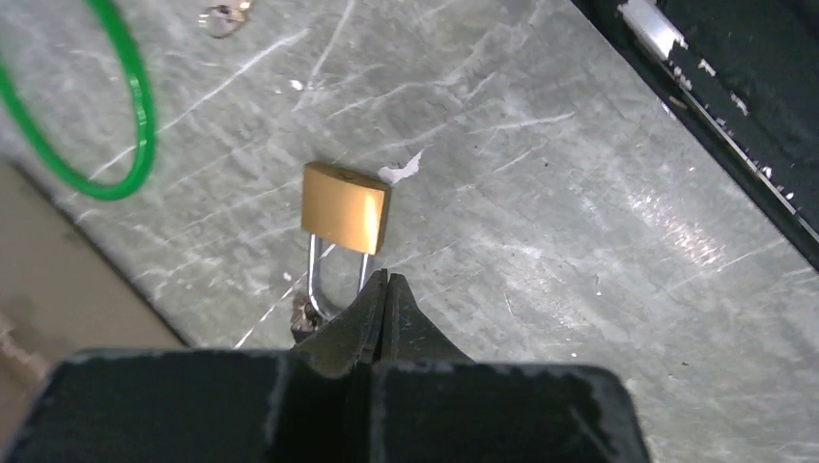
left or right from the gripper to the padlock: Left
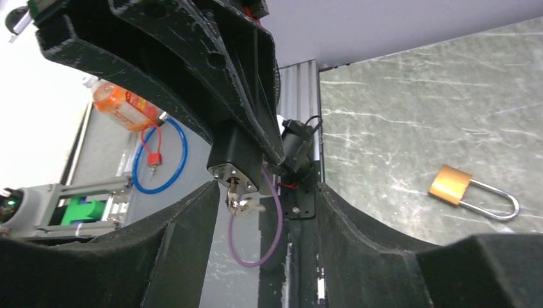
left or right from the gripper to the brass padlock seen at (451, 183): Right
